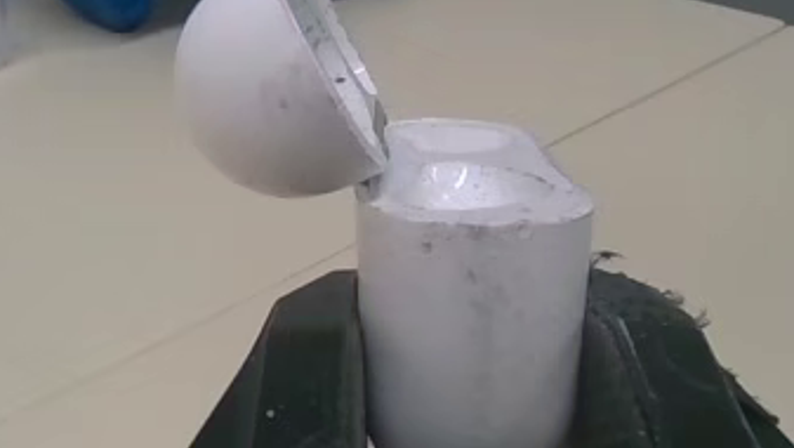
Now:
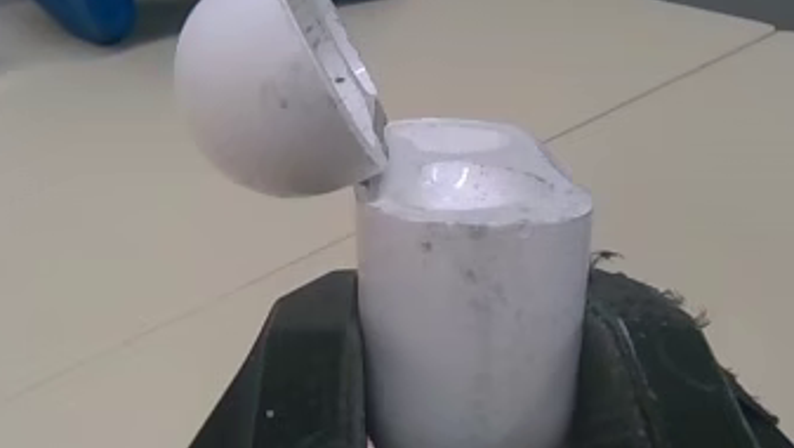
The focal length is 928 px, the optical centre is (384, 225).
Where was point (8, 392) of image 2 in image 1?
[60, 383]
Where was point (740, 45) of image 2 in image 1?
[755, 40]
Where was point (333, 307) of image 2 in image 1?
on the gripper
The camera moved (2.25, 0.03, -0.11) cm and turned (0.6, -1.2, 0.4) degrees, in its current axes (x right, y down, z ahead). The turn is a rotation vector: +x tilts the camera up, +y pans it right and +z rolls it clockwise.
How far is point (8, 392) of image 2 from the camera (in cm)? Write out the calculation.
Match in image 1: (60, 383)
Lens distortion: small
With the camera's turn undone = (60, 383) rotated by (-0.6, 1.2, -0.4) degrees = (82, 394)
Disparity in x = 82 - 8 = 74 px
Pixels from centre = 82 - 384 = -302 px
Depth = (focal length * move right - pixels from centre * move ahead) / disparity = (928 * 2.25 - (-302) * (-0.11)) / 74 = (2088 - 33.22) / 74 = 2054.78 / 74 = 27.8 cm
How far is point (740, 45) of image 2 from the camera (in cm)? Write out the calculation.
Match in image 1: (755, 40)
Lens distortion: small
With the camera's turn undone = (755, 40) rotated by (-0.6, 1.2, -0.4) degrees = (776, 46)
Disparity in x = 776 - 740 = 36 px
Pixels from centre = 776 - 384 = 392 px
Depth = (focal length * move right - pixels from centre * move ahead) / disparity = (928 * 2.25 - 392 * (-0.11)) / 36 = (2088 - (-43.12)) / 36 = 2131.12 / 36 = 59.2 cm
